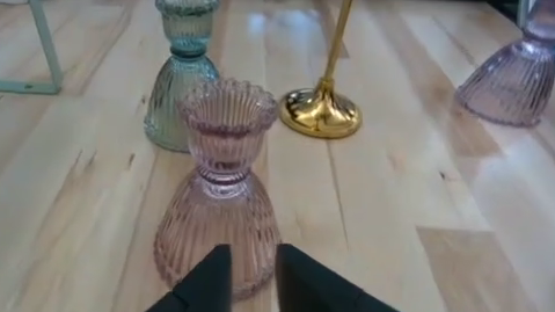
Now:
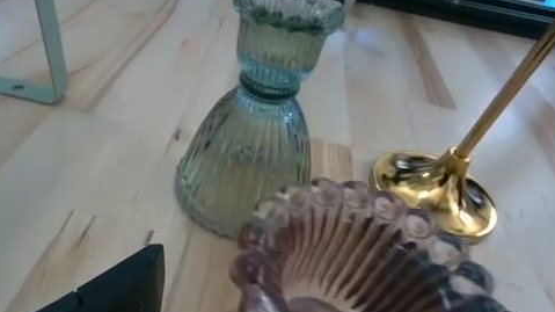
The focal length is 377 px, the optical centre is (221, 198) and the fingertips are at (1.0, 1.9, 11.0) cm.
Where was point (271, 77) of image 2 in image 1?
[188, 45]
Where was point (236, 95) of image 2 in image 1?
[172, 62]
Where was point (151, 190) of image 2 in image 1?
[129, 134]
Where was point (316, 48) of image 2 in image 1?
[208, 23]
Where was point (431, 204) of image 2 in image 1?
[320, 115]
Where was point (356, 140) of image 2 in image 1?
[269, 88]
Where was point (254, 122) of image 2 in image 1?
[186, 76]
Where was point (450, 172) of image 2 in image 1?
[324, 92]
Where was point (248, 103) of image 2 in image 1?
[179, 65]
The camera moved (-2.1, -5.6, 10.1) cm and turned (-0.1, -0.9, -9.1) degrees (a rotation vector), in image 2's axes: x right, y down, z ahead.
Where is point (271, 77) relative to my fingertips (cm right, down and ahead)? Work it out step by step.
Same point in image 1: (188, 45)
Lens distortion: small
Without the rotation = (188, 45) rotated by (0.1, 0.9, 9.1) degrees = (219, 42)
Disparity in x = 219 − 271 = -52 px
Pixels from centre = 219 − 221 = -2 px
Depth = (focal length × move right − pixels from centre × move ahead) ÷ disparity = (377 × (-2.1) − (-2) × 10.1) ÷ (-52) = (-791.7 − (-20.2)) ÷ (-52) = -771.5 ÷ (-52) = 14.8 cm
Right of the camera = (x − centre x) × depth ÷ focal length = (271 − 221) × 14.8 ÷ 377 = 2.0 cm
Down from the camera = (y − centre y) × depth ÷ focal length = (77 − 198) × 14.8 ÷ 377 = -4.8 cm
From the fingertips = (right, down, depth) − fingertips = (2.0, -4.8, 14.8) − (1.0, 1.9, 11.0) = (1.0, -6.7, 3.8) cm
Would the fingertips close on that exact spot? no
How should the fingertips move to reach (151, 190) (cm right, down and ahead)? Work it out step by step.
Same point in image 1: (129, 134)
Lens distortion: small
Without the rotation = (129, 134) rotated by (0.1, 0.9, 9.1) degrees = (146, 120)
Disparity in y = 120 − 190 = -70 px
Pixels from centre = 120 − 198 = -78 px
Depth = (focal length × move down − pixels from centre × move ahead) ÷ disparity = (377 × (-5.6) − (-78) × 10.1) ÷ (-70) = (-2111.2 − (-787.8)) ÷ (-70) = -1323.4 ÷ (-70) = 18.9 cm
Right of the camera = (x − centre x) × depth ÷ focal length = (151 − 221) × 18.9 ÷ 377 = -3.5 cm
Down from the camera = (y − centre y) × depth ÷ focal length = (190 − 198) × 18.9 ÷ 377 = -0.4 cm
From the fingertips = (right, down, depth) − fingertips = (-3.5, -0.4, 18.9) − (1.0, 1.9, 11.0) = (-4.5, -2.3, 7.9) cm
Would the fingertips close on that exact spot? no
